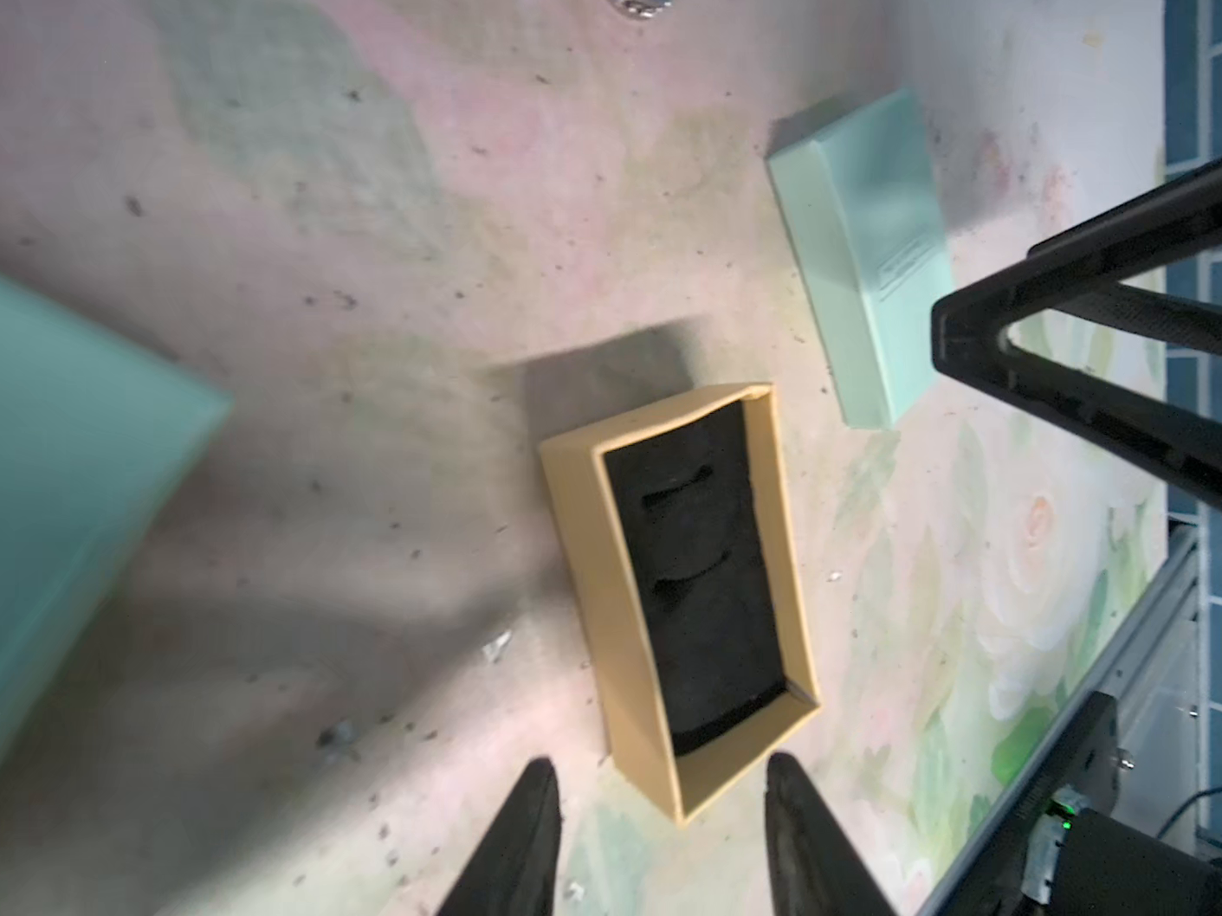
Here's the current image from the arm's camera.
Straight-line distance, the small tan box @ (665, 773) to the mint-green lift-off lid box @ (850, 177): 13.8 centimeters.
In the real world, the longest dimension of the mint-green lift-off lid box @ (850, 177) is about 7.8 centimeters.
Between the mint-green lift-off lid box @ (850, 177) and the small tan box @ (665, 773), the lens is nearest to the small tan box.
